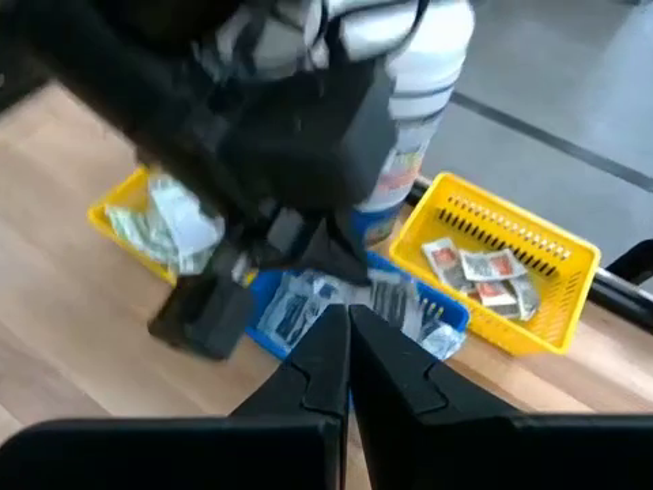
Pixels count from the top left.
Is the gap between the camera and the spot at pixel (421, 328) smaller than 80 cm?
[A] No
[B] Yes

[B] Yes

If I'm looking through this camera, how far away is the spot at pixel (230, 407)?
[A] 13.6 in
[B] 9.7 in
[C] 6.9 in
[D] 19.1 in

[A] 13.6 in

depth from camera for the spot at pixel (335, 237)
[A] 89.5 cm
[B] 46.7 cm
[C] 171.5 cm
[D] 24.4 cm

[D] 24.4 cm

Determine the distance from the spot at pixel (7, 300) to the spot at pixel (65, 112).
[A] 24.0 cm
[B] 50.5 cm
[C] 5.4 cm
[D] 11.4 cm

[A] 24.0 cm

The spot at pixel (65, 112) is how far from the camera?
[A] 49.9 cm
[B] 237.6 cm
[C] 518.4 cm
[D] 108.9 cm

[A] 49.9 cm

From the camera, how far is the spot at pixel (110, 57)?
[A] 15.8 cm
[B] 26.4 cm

[A] 15.8 cm

